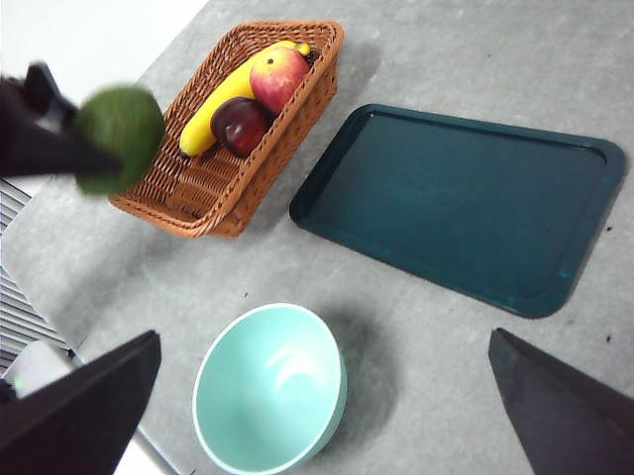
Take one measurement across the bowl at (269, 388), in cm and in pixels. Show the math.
Real size ≈ 12.1 cm
Edge pixels: (193, 388), (347, 388)
Apparent size = 347 − 193 = 154 px
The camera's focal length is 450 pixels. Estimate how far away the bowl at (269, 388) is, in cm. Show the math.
Distance = focal length × real size ÷ apparent size = 450 × 12.1 ÷ 154 = 35.4 cm
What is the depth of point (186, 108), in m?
0.566
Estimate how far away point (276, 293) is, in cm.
42.5
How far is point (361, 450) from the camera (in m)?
0.324
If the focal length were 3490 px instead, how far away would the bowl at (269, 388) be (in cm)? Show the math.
Distance = focal length × real size ÷ apparent size = 3490 × 12.1 ÷ 154 = 274.2 cm
